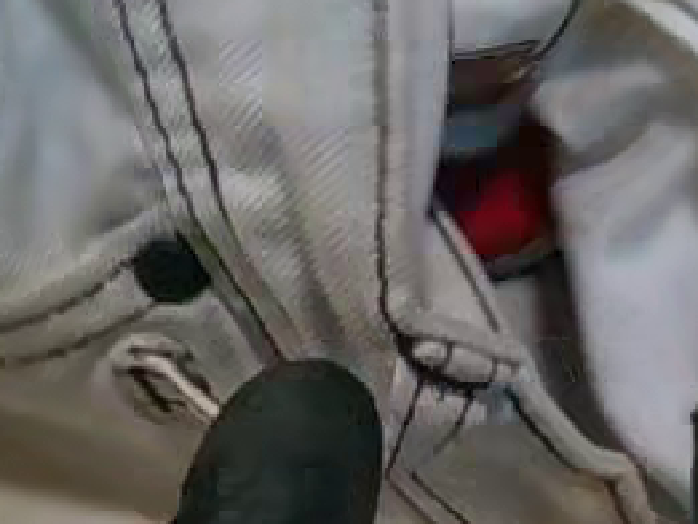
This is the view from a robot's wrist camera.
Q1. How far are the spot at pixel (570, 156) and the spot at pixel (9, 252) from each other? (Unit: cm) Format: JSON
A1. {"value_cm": 8.8}

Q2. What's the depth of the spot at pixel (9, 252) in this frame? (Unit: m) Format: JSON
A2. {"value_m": 0.126}

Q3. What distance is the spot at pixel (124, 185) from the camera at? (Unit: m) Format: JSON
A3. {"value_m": 0.119}

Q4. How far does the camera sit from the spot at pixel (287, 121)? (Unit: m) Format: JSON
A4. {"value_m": 0.109}

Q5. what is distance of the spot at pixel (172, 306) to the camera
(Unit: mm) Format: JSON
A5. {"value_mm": 122}

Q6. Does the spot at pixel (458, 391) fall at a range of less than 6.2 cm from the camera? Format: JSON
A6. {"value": false}

